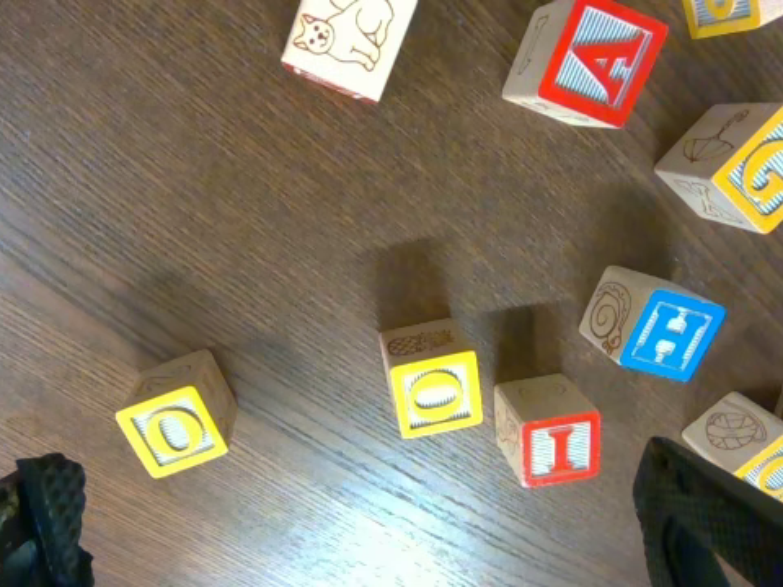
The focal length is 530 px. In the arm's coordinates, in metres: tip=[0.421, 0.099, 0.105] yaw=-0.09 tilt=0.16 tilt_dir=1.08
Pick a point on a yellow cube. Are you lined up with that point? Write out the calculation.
Yellow cube: at (428, 351)
Spot straight below the gripper: (320, 291)
Gap right in the picture ≈ 0.036 m
Gap up in the picture ≈ -0.014 m
Picture right, in the arm's axes = (cos(yaw), sin(yaw)) = (cos(-0.09), sin(-0.09)) = (0.996, -0.090)
Picture up, in the arm's axes = (-sin(yaw), cos(yaw)) = (0.090, 0.996)
Move = gap right × picture right + gap up × picture up = 0.036 × (0.996, -0.090) + (-0.014) × (0.090, 0.996) = (0.035, -0.017) m
Goal = tip + move = (0.421, 0.099) + (0.035, -0.017) = (0.456, 0.082) m
Distance to move = √(0.035² + (-0.017)²) = 0.039 m
Lined up (within 0.02 m)? 0.039 ≥ 0.02, so no
